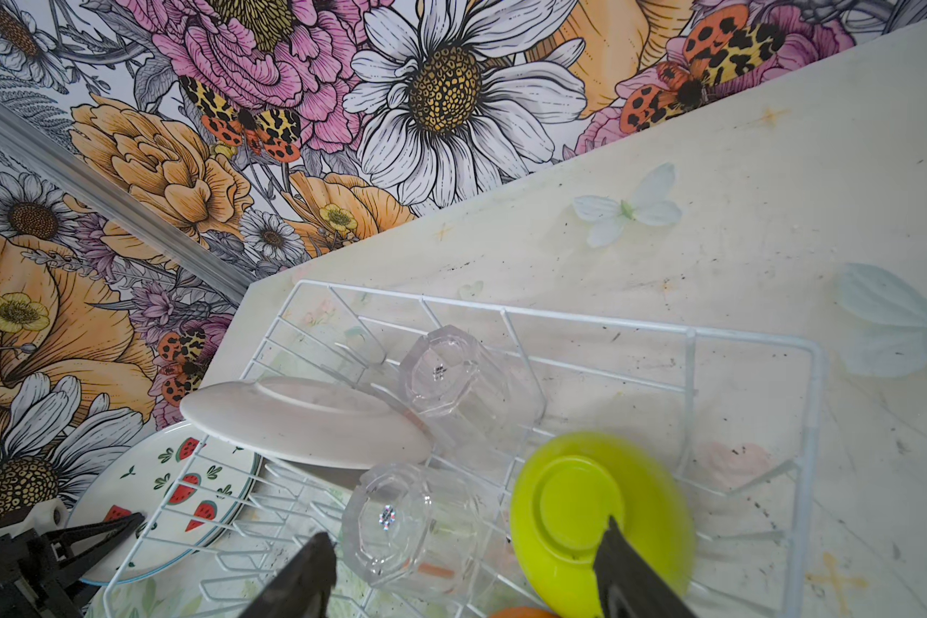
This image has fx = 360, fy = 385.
In which direction, right or left, would the dish rack seen at (714,395) travel across the frame if it were brought toward the middle? Left.
Suppose the dish rack seen at (714,395) gets flicked horizontally so it leaves the picture as soon as possible. Does it go left or right? Right.
If the photo were flipped vertically, which side would the white plate seen at (302,420) be on, right or left? Left.
